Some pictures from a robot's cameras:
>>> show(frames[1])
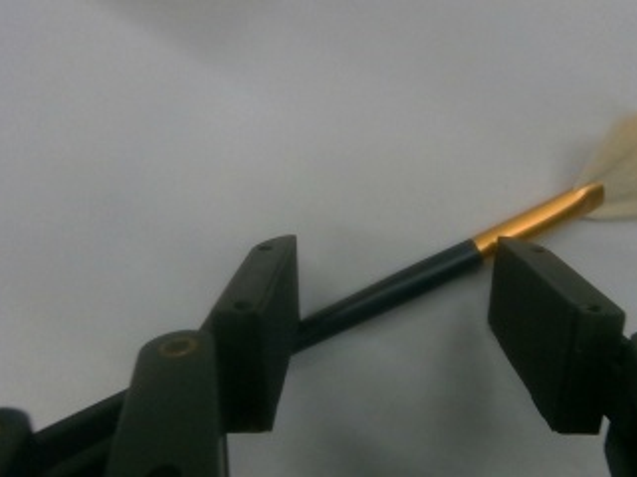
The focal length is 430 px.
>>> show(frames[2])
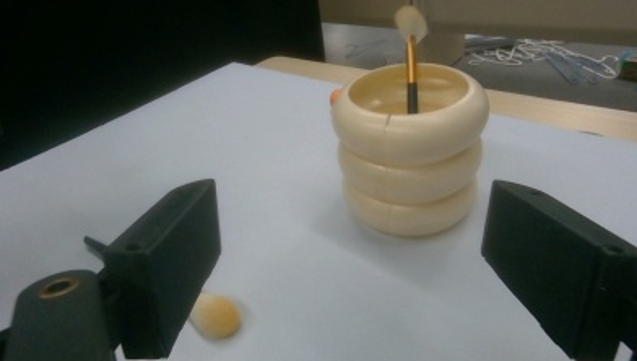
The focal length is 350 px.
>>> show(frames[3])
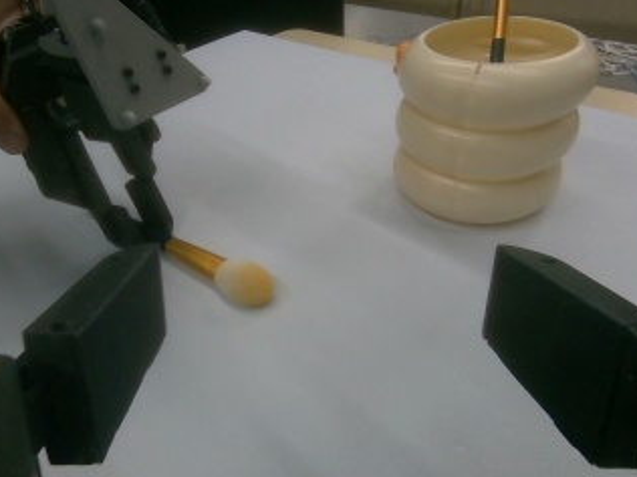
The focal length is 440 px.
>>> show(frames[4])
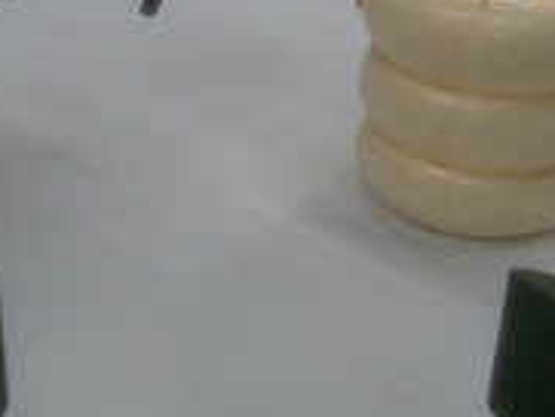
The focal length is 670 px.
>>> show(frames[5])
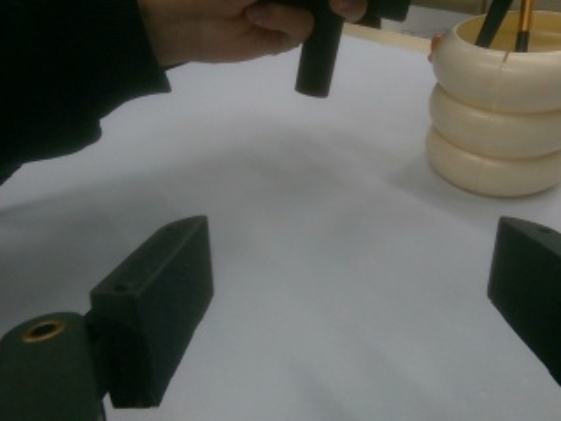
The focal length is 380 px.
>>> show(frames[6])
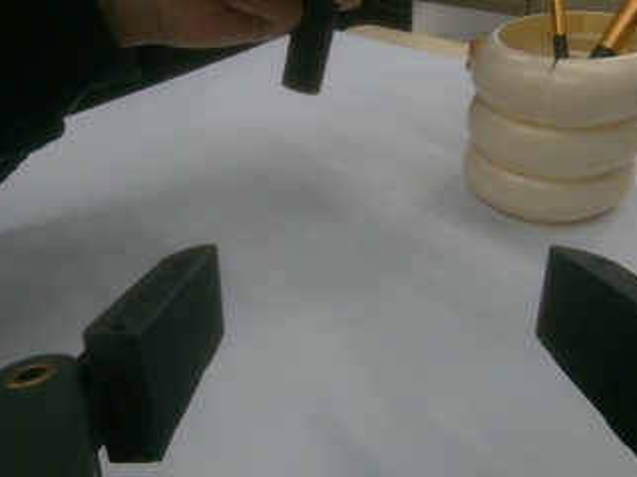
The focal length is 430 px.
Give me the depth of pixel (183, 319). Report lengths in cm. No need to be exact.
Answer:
8 cm.
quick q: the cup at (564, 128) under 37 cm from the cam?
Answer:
Yes.
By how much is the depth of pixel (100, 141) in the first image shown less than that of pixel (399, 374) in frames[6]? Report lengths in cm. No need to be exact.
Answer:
7 cm.
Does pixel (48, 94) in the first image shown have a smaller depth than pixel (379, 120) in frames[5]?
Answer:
Yes.
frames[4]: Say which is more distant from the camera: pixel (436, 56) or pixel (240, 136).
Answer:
Pixel (240, 136).
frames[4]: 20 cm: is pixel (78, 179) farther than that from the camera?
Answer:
Yes.
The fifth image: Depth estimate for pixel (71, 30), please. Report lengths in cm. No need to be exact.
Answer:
22 cm.
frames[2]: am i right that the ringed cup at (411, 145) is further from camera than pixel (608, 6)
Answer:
No.
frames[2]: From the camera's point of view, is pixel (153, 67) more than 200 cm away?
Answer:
No.
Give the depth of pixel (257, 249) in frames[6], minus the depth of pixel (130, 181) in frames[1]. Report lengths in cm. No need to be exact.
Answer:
16 cm.
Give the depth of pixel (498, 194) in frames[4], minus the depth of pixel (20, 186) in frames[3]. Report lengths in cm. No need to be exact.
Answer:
-8 cm.
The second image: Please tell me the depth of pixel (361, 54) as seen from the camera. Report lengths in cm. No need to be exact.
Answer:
233 cm.
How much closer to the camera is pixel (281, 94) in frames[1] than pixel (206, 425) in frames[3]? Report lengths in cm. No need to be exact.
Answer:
7 cm.
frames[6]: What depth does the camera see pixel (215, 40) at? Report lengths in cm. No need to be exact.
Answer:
24 cm.
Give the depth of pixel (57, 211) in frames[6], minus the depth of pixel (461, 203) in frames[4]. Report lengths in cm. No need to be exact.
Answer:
7 cm.
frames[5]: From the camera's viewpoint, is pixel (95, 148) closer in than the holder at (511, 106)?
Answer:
No.
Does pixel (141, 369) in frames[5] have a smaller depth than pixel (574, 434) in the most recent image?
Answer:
Yes.
